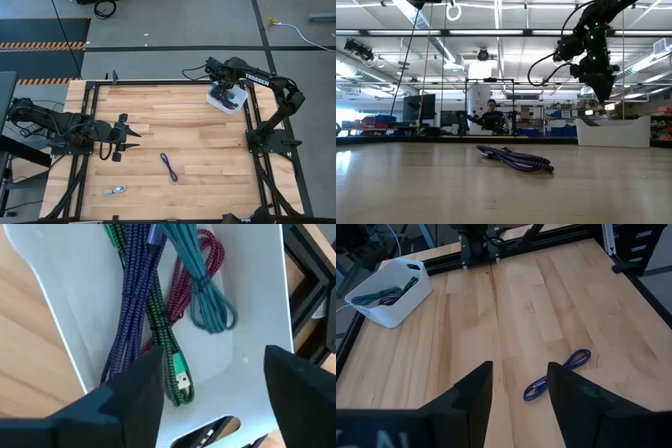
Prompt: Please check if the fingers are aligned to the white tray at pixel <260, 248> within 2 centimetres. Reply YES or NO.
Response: NO

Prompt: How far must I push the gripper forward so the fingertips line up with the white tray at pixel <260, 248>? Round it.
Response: approximately 11 centimetres

